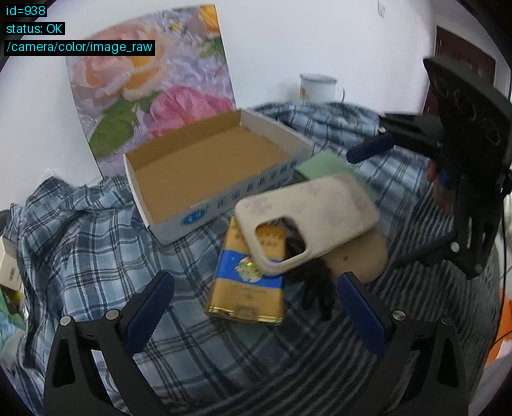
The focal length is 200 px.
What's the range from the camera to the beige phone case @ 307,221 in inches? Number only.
6.8
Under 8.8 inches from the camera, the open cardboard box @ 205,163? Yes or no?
No
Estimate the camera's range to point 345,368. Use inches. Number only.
4.4
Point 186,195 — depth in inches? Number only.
9.9
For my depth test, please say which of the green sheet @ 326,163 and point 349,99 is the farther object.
point 349,99
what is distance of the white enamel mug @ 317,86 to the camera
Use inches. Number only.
15.7
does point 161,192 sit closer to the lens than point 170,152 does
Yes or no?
Yes
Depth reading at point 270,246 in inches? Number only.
6.6
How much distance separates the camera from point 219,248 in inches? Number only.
7.5
